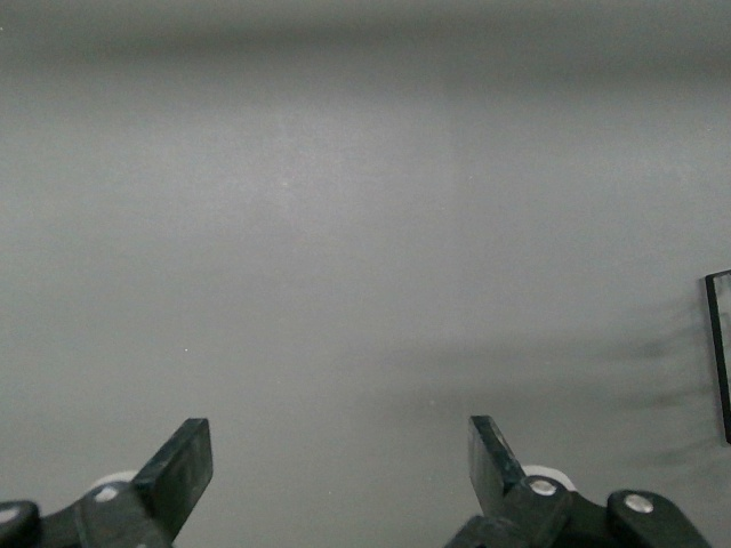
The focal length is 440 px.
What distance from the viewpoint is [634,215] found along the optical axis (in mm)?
553

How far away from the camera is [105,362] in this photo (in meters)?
0.585

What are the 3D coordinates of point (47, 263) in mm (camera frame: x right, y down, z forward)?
(-422, -21, 576)

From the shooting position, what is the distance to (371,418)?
0.582m

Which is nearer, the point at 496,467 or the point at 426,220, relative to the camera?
the point at 496,467

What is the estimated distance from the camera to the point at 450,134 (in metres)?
0.550

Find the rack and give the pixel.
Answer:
[720, 354]

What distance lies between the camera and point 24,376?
23.19 inches

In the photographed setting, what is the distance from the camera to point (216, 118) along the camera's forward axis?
21.87 inches

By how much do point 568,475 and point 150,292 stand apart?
1.971 feet

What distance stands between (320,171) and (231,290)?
7.52 inches

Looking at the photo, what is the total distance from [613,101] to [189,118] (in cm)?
53.1

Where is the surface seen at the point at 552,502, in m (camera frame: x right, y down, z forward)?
(0.041, 0.051, 0.099)

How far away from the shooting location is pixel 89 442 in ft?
1.949

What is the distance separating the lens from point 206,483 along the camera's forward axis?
5.78 inches

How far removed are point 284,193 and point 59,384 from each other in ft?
1.306

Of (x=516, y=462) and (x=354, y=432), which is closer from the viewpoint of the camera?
(x=516, y=462)
